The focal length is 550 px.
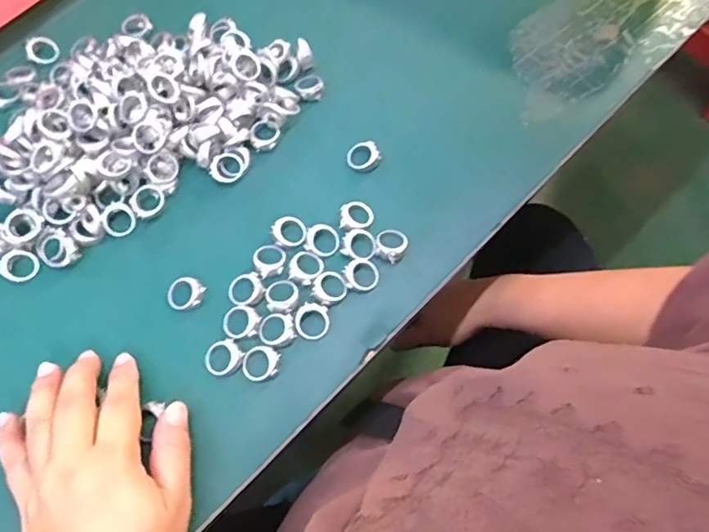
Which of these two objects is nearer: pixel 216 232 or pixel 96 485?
pixel 96 485

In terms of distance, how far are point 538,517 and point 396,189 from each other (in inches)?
10.01

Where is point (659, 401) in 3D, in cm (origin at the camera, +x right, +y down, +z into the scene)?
(11.3, 5.0, 20.6)

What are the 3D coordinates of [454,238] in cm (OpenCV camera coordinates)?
(7.0, -1.9, 38.8)

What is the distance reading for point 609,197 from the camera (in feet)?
4.323

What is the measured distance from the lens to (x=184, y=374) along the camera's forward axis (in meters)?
0.340

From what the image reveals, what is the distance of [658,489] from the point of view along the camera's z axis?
178 mm

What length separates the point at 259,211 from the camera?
0.385 meters

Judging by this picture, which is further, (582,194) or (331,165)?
(582,194)

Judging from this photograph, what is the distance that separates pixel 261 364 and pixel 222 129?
0.543 feet

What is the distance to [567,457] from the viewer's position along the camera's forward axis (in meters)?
0.198

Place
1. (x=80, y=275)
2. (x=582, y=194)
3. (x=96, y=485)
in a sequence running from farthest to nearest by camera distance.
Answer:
1. (x=582, y=194)
2. (x=80, y=275)
3. (x=96, y=485)

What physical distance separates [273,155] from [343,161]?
0.167 feet

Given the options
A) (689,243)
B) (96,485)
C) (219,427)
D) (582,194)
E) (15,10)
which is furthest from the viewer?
(689,243)

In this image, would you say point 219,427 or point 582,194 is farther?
point 582,194

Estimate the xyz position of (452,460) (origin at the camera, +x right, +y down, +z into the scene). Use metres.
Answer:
(0.042, 0.083, 0.237)

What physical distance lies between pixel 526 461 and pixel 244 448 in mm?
181

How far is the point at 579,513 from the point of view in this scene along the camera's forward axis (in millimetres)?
183

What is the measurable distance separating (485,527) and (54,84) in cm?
40.6

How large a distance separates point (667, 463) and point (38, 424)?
298 millimetres

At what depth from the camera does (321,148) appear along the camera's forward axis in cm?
41.0

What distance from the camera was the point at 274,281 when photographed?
1.193ft

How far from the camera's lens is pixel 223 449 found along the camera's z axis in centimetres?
32.5
